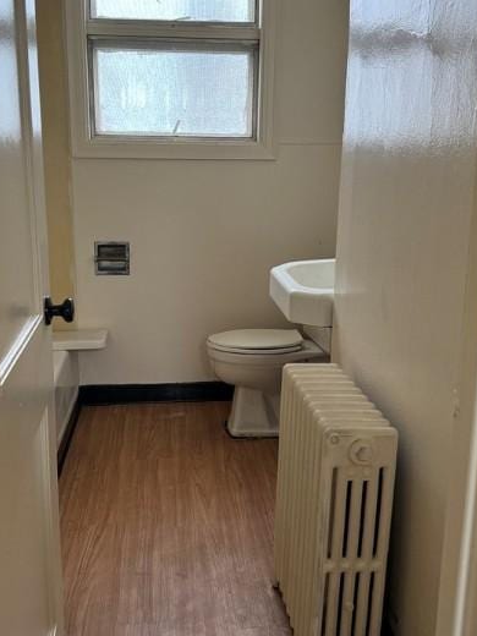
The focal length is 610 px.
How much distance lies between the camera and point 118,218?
2.96 metres

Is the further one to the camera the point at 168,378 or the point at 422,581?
the point at 168,378

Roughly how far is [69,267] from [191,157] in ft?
2.65

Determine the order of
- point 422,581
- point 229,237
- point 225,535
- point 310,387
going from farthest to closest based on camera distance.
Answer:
point 229,237, point 225,535, point 310,387, point 422,581

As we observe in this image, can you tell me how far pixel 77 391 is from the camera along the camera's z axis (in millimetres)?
3112

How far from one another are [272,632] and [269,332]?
4.85 ft

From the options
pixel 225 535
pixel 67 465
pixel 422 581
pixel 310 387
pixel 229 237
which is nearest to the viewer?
pixel 422 581

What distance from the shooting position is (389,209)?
58.3 inches

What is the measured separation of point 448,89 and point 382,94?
378 millimetres

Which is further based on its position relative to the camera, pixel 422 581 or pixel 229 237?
pixel 229 237

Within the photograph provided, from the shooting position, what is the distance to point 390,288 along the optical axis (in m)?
1.49

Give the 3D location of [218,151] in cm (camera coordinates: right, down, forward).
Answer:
(-10, -82, 294)

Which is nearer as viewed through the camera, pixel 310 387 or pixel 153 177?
pixel 310 387

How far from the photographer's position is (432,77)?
123 cm

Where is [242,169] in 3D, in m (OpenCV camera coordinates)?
(0.02, -0.74, 2.99)

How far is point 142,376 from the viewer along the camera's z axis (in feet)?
10.4

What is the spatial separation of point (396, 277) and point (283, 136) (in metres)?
1.74

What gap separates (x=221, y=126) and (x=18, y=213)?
85.0 inches

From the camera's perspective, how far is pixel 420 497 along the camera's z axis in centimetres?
136

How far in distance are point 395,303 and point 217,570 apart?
3.38ft

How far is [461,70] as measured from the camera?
1098 millimetres

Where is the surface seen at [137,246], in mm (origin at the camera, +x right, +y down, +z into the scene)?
(-502, -357, 3001)

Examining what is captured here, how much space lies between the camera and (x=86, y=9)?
2.72 meters
